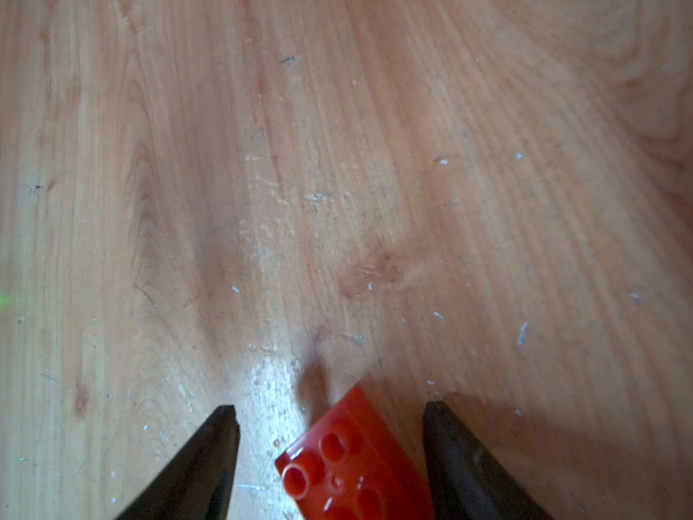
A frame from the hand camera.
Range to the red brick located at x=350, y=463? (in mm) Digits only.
90
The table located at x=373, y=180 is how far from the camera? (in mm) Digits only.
119
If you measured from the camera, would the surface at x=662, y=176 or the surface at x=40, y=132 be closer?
surface at x=662, y=176
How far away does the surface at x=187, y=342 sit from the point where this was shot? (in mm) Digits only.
138
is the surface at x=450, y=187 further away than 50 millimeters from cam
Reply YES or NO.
YES
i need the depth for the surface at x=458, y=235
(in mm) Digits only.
107
